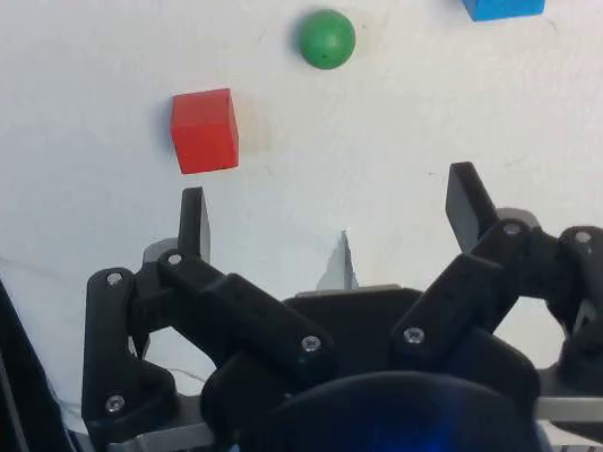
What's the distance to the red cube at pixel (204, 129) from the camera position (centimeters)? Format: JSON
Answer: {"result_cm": 55.9}
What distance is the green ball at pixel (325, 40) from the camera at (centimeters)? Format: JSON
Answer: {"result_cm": 51.6}
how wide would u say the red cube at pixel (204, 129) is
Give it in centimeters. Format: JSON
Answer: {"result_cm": 5.4}
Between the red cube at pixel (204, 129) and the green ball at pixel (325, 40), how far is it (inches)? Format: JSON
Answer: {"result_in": 4.6}
